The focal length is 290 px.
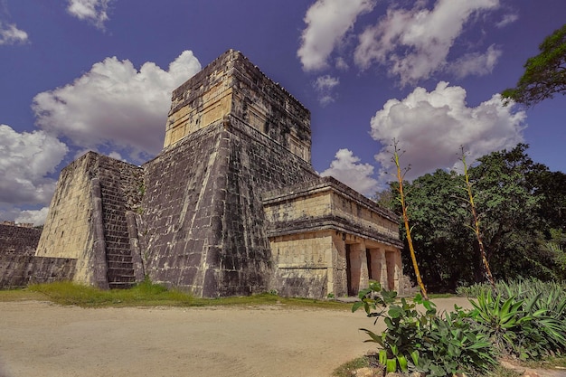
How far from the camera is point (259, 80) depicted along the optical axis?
16.1m

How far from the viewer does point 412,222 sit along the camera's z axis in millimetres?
20141

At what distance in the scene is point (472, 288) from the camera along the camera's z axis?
621cm

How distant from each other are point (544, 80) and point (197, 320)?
54.5 ft

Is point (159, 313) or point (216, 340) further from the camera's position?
point (159, 313)

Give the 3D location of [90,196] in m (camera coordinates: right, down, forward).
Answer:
(-8.42, 0.36, 12.80)

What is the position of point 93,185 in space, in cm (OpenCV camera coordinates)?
(-841, -12, 1296)

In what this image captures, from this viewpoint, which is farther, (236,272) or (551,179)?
(551,179)

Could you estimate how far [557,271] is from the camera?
7391mm

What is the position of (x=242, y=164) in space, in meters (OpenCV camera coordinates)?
(-1.77, -1.03, 12.85)

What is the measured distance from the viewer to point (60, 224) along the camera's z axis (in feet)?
47.2

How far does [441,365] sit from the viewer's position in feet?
10.4

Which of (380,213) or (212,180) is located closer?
(212,180)

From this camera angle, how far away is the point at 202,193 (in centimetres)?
1153

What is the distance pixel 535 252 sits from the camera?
1830cm

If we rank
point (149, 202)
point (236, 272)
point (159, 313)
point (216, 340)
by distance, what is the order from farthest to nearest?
point (149, 202)
point (236, 272)
point (159, 313)
point (216, 340)

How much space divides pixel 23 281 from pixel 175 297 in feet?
20.7

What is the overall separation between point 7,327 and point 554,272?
11586 mm

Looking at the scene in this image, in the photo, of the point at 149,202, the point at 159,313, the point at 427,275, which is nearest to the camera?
the point at 159,313

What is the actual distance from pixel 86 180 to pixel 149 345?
12.3 m

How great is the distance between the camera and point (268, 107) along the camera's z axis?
53.8 ft

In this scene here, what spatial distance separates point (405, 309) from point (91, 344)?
4.05 m

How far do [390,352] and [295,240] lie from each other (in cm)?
844
